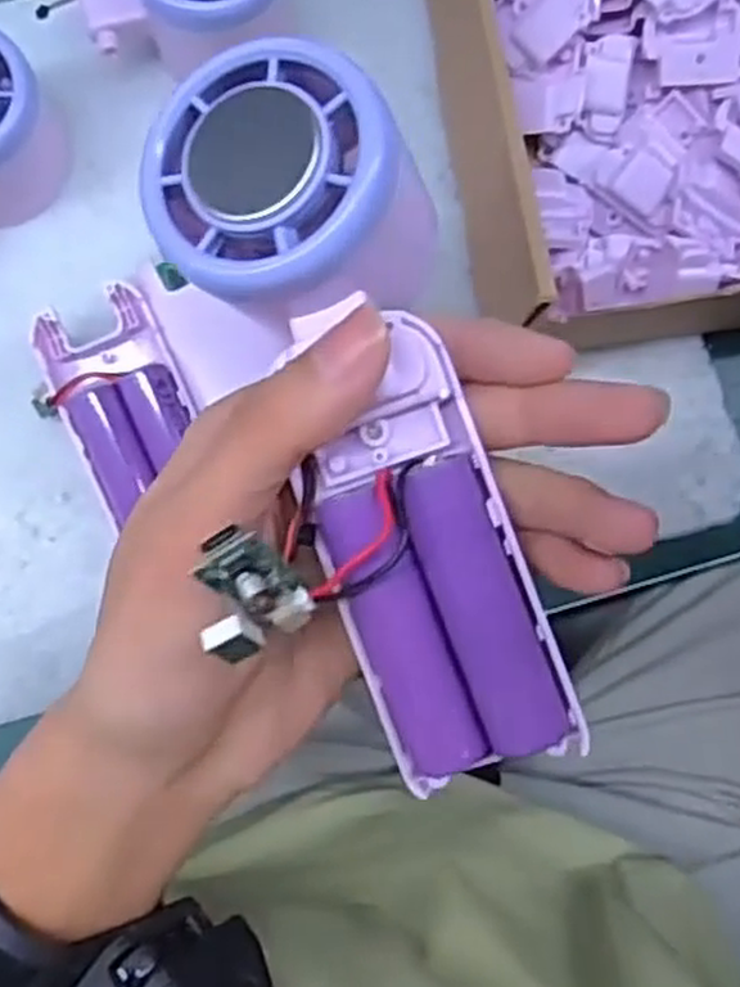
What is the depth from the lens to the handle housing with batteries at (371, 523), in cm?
21.2
